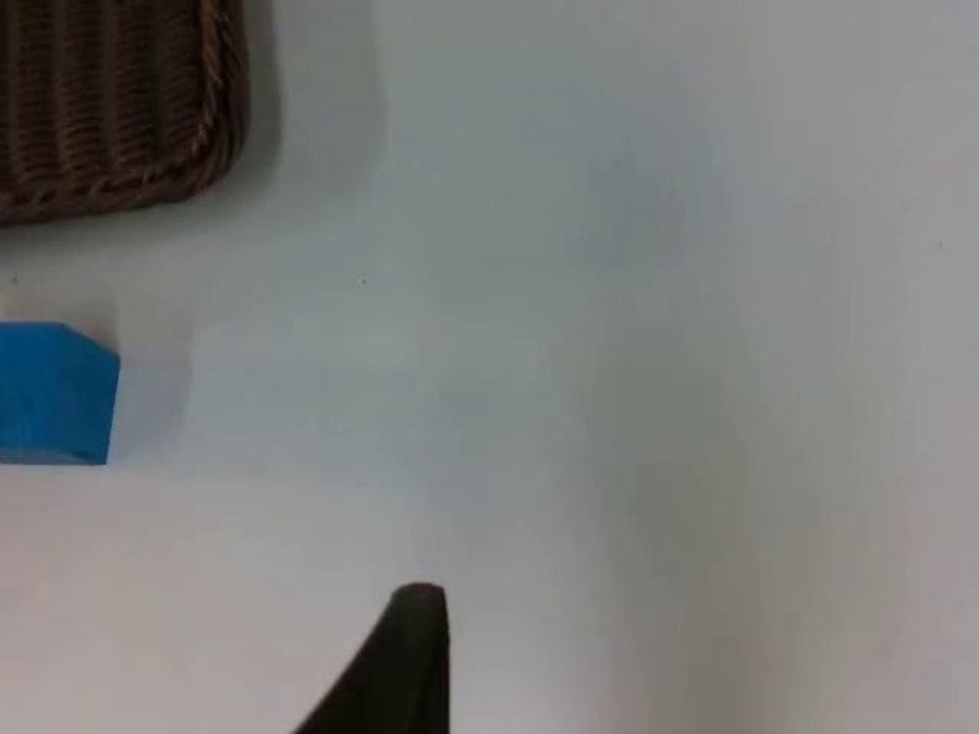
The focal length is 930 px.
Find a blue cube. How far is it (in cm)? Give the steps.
Location: (54, 395)
Endpoints: (60, 323), (60, 464)
Size in the image = 464 - 323 = 141 px
True size ≈ 5.8 cm
Distance from the camera = focal length · true size / size in the image = 930 · 5.8 / 141 = 38.3 cm
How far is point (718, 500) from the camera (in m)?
0.37
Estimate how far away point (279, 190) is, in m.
0.42
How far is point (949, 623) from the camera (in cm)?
34.8
